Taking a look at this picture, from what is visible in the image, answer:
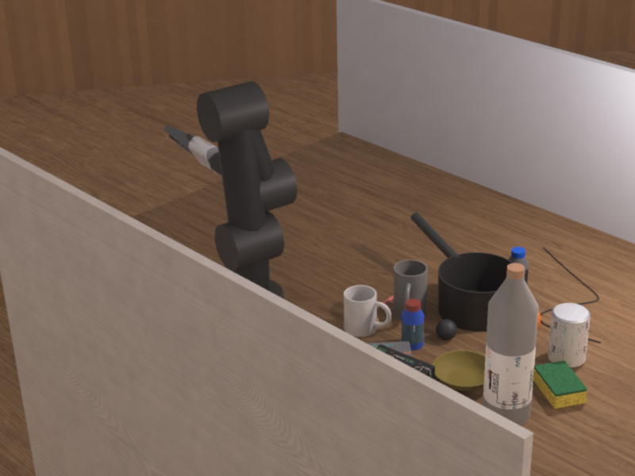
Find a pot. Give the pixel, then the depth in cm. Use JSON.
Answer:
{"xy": [465, 278], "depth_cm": 255.4}

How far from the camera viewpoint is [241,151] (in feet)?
7.719

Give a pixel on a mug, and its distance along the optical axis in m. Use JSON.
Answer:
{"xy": [362, 311], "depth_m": 2.393}

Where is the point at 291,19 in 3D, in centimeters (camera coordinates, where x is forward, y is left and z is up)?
(552.9, 12.1, 102.8)

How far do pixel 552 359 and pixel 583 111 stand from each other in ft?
2.252

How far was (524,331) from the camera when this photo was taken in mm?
2051

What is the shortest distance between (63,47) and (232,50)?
2.565ft

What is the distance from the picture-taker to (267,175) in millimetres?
2417

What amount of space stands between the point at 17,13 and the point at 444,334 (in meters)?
3.574

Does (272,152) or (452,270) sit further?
(272,152)

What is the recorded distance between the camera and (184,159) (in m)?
4.817

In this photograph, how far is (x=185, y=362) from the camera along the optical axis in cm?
222.8

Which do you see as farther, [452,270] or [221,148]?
[452,270]

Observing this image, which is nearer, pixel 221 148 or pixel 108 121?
pixel 221 148

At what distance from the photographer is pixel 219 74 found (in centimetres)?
560.4

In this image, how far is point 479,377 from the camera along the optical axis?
7.480 ft

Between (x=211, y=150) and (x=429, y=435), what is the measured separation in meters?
0.992

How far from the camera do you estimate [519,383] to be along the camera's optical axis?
2103 mm

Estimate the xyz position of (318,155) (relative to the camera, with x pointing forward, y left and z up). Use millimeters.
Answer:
(3227, -3, 228)
